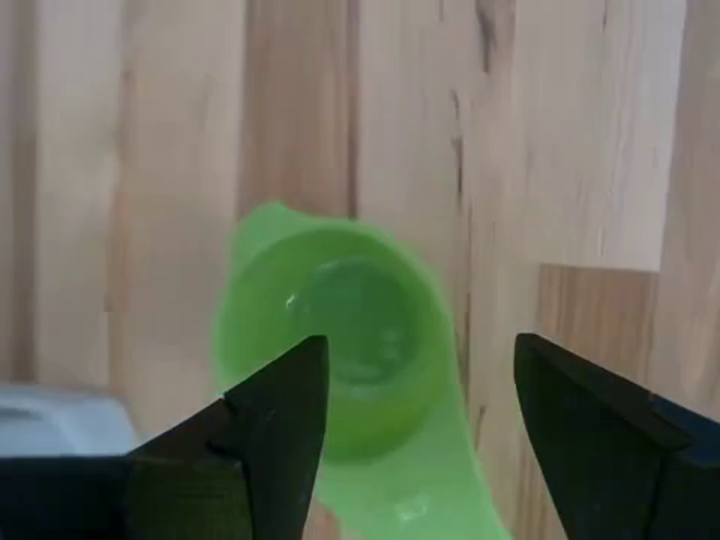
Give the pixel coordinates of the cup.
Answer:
(339, 360)

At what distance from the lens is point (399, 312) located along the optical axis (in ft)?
0.477

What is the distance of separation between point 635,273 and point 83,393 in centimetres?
19.9

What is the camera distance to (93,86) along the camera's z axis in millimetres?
185

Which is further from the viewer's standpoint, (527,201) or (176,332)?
(176,332)

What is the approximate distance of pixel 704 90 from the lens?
0.409 ft

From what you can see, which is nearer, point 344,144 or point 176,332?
point 344,144

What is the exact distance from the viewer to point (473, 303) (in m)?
0.146

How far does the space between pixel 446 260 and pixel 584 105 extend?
58 millimetres

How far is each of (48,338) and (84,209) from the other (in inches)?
2.10

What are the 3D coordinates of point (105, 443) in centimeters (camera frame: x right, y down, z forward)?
(-8.9, 6.1, 17.4)

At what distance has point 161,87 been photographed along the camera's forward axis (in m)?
0.176

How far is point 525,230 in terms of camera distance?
14.0 cm

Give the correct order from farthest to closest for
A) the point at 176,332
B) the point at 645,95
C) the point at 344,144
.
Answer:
1. the point at 176,332
2. the point at 344,144
3. the point at 645,95

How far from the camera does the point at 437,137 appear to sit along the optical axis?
14.7 centimetres

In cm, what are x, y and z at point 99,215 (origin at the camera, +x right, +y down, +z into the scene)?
(-9.7, -2.1, 18.6)

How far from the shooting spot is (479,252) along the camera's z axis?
145 mm

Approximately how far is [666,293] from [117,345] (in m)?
0.185
